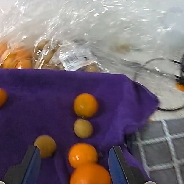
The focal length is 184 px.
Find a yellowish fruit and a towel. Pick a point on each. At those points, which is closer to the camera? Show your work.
Yellowish fruit: at (45, 146), depth ≈ 21.4 cm
Towel: at (26, 110), depth ≈ 27.5 cm
Depths: 21.4 < 27.5
Answer: yellowish fruit
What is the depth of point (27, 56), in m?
0.34
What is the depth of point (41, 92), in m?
0.29
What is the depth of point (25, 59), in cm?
33.4
